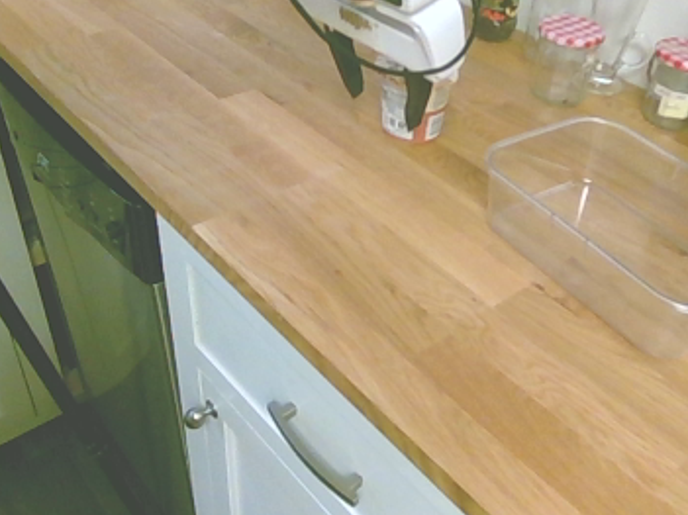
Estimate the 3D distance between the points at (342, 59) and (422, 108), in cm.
10.2
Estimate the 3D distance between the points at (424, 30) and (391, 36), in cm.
5.9
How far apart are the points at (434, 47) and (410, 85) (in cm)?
8.5
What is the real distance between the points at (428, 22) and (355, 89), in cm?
20.2
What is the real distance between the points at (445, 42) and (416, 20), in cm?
3.5
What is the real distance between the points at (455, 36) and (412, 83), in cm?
8.1
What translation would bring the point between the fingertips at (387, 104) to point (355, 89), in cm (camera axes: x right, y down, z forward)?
-3.5, -1.9, 1.2
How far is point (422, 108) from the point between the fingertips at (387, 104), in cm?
5.5
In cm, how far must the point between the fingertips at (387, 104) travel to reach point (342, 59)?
6.7
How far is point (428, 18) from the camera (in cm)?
65.4
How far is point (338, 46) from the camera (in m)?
0.797
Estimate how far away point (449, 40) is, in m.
0.677
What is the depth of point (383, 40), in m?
0.721
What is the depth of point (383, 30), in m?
0.712
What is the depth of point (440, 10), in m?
0.660
